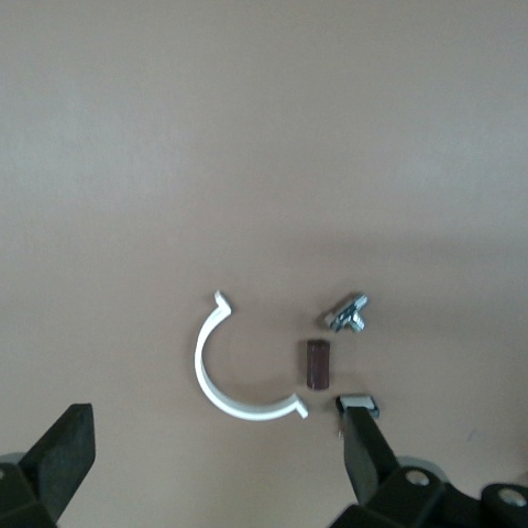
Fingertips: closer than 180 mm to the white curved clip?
Nope.
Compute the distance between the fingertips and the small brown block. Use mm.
405 mm.
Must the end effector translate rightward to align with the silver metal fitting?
Yep.
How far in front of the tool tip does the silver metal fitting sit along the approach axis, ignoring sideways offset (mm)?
380 mm.
